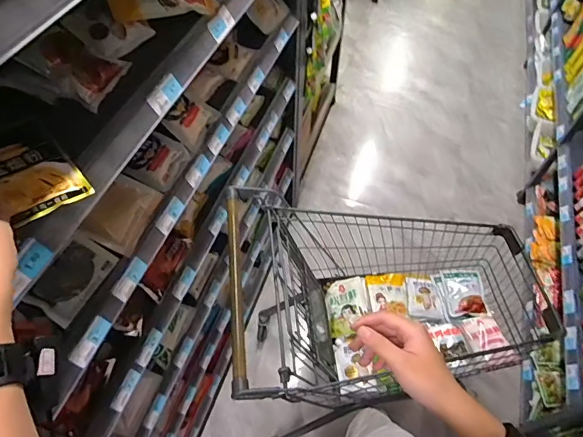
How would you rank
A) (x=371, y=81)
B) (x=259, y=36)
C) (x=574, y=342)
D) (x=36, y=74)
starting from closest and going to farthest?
(x=36, y=74) → (x=259, y=36) → (x=574, y=342) → (x=371, y=81)

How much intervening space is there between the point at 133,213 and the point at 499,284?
3.346 ft

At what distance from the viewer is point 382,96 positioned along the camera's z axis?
2.54 metres

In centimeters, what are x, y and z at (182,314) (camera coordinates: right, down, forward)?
(-28.2, 24.9, 111.8)

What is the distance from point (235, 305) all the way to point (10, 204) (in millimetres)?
470

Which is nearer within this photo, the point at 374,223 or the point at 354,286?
the point at 374,223

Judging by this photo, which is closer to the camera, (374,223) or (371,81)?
(374,223)

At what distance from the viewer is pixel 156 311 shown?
3.025 ft

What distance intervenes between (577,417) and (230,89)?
1.34 metres

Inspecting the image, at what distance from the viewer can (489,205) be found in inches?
83.73

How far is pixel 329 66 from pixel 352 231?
1430 millimetres

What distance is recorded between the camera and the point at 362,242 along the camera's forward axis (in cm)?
122.6

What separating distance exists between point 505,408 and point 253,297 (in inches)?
39.46

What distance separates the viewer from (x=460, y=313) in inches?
49.30

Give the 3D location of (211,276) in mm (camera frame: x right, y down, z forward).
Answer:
(-223, 163, 1212)

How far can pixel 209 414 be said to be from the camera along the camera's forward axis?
1.44 meters

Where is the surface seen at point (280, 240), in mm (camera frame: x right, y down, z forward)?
(-25, 53, 1038)

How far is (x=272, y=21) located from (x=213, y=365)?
1.10m

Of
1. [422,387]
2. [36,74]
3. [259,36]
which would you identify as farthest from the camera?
[259,36]

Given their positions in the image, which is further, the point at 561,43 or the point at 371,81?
the point at 371,81

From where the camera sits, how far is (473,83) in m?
2.63

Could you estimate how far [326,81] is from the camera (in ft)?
7.70

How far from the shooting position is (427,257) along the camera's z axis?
4.294ft
